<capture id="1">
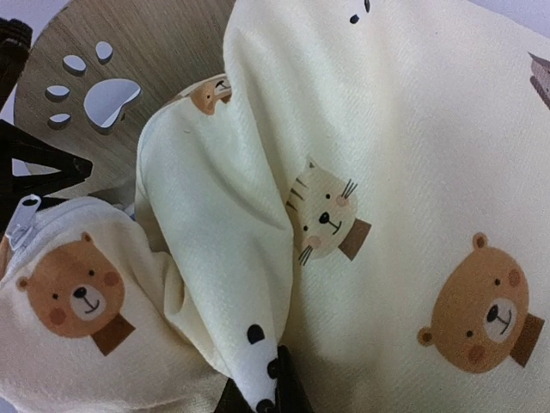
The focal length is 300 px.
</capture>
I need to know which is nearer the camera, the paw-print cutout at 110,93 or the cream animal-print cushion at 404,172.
the cream animal-print cushion
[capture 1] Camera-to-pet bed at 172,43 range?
18.4 cm
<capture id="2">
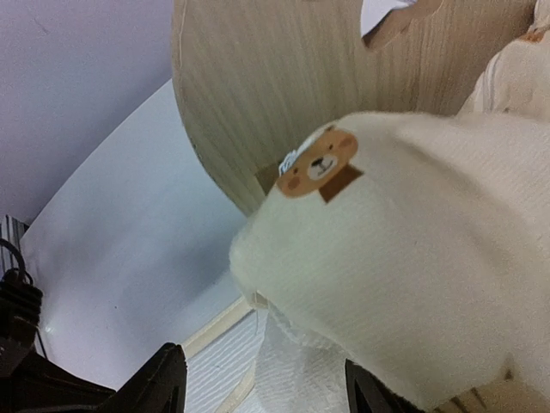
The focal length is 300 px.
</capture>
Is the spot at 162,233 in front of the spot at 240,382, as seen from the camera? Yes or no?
no
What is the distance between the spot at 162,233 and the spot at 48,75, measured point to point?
27.7 cm
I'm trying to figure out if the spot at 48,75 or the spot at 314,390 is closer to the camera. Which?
the spot at 314,390
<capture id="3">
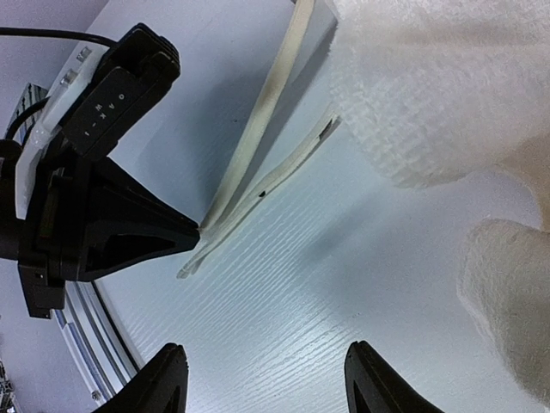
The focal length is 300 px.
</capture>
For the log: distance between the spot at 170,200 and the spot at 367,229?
14.6 cm
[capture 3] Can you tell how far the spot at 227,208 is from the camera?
19.8 cm
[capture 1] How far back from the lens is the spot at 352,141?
9.7 cm
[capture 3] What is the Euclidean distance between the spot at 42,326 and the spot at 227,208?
33.5 cm
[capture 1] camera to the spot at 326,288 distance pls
8.9 cm
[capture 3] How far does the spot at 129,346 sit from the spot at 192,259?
11.9 cm
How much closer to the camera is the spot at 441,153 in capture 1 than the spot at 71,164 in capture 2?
31.9 cm
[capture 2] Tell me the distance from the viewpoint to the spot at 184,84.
10.0 cm
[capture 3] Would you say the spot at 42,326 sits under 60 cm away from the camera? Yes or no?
yes
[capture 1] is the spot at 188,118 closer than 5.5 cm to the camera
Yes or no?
no
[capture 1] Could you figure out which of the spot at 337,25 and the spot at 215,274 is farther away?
the spot at 337,25
